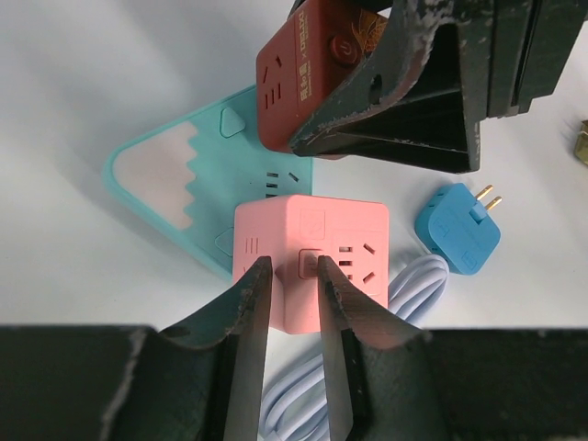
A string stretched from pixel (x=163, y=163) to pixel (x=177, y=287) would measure 3.3 inches.
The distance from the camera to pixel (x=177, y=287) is 8.9 inches.
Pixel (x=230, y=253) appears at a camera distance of 7.8 inches.
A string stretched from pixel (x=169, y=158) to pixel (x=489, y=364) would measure 7.0 inches.
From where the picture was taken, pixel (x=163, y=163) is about 7.2 inches away.
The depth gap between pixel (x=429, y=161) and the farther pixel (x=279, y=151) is 1.7 inches.
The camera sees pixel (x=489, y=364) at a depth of 1.3 inches.
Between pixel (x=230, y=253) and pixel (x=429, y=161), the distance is 4.4 inches.
